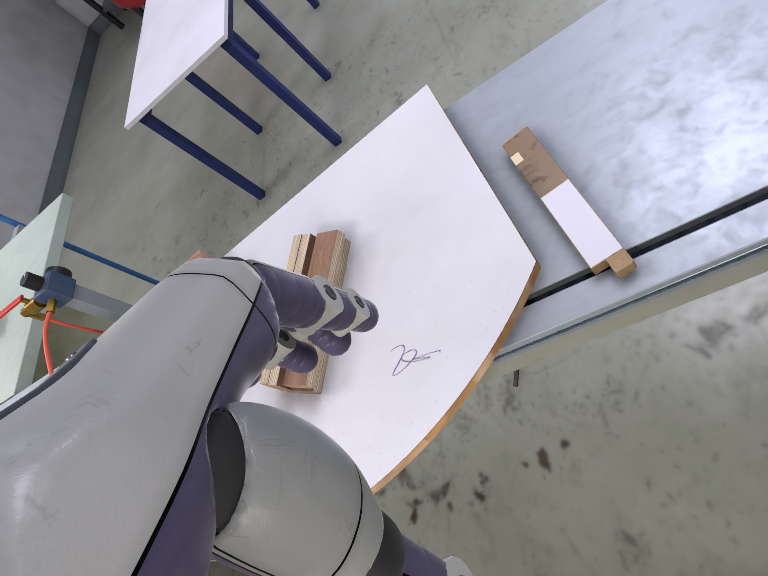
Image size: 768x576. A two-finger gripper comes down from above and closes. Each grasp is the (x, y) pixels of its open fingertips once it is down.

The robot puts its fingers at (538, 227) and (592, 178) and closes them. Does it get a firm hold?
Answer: Yes

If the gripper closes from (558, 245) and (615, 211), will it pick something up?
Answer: No

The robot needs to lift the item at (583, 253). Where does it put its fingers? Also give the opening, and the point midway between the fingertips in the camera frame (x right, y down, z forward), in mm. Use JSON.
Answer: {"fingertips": [[541, 216], [585, 185]], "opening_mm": 62, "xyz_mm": [219, -106, 643]}

